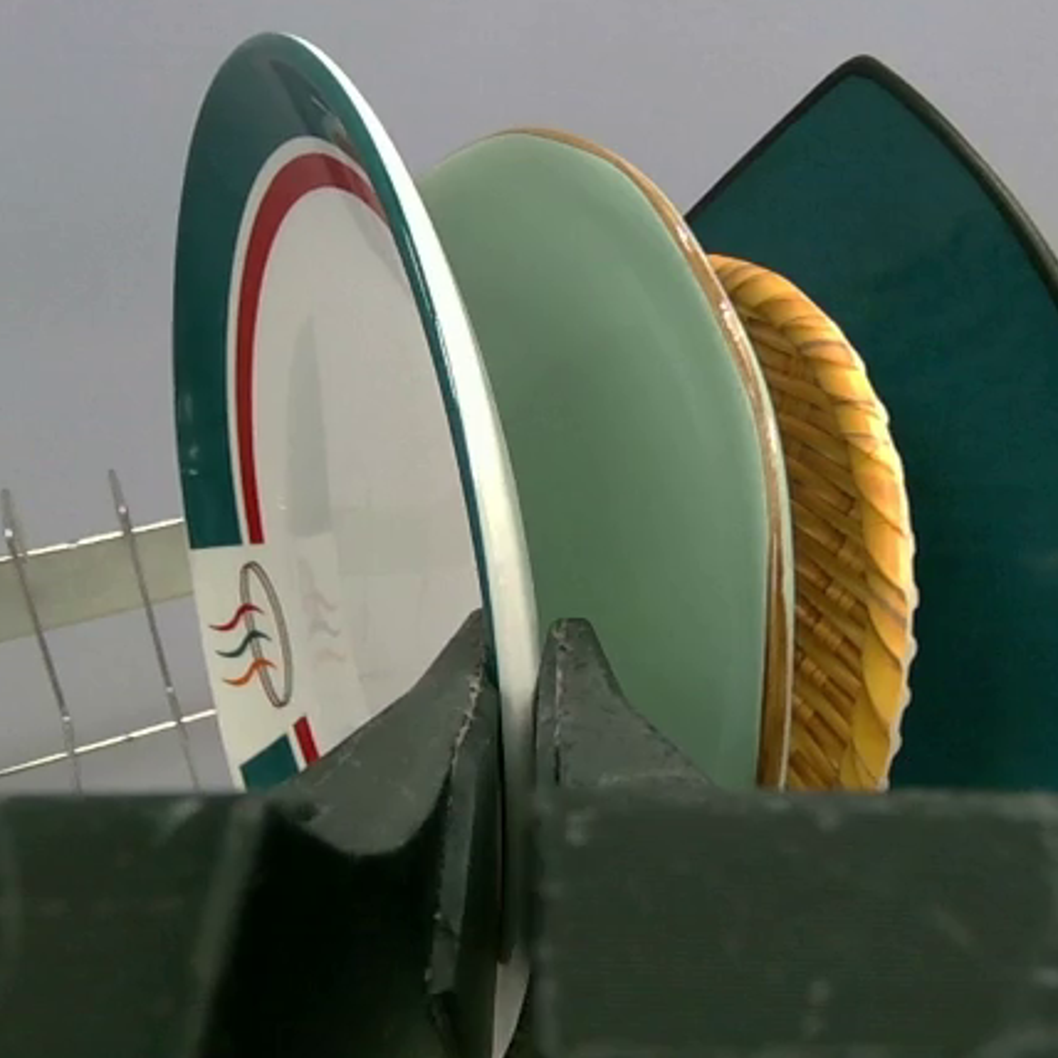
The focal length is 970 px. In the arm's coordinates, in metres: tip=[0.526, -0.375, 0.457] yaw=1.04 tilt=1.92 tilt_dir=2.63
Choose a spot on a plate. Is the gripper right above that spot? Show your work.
Plate: pixel (646, 446)
Where the gripper would land: (534, 637)
Offset right in the image ≈ 0.015 m
Offset up in the image ≈ 0.011 m
Image right, in the arm's axes = (cos(yaw), sin(yaw)) = (cos(1.04), sin(1.04)) = (0.506, 0.862)
Image up, in the arm's axes = (-sin(yaw), cos(yaw)) = (-0.862, 0.506)
Move = offset right × image right + offset up × image up = 0.015 × (0.506, 0.862) + 0.011 × (-0.862, 0.506) = (-0.002, 0.018) m
New position = tip + move = (0.526, -0.375) + (-0.002, 0.018) = (0.524, -0.357) m
Distance to move = √((-0.002)² + 0.018²) = 0.018 m
Lined up (within 0.02 m)? 0.018 < 0.02, so yes
